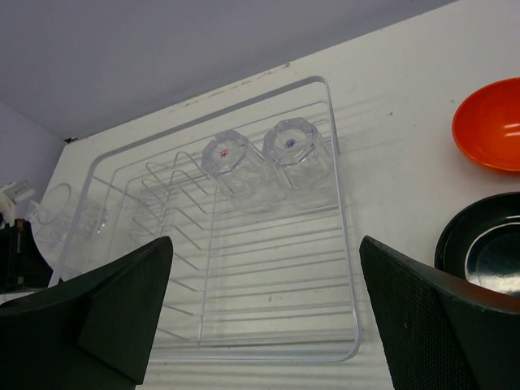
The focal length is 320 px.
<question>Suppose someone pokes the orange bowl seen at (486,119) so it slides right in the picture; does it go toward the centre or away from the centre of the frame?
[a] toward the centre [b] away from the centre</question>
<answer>b</answer>
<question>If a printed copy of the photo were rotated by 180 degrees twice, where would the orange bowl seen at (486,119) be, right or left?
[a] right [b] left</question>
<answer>a</answer>
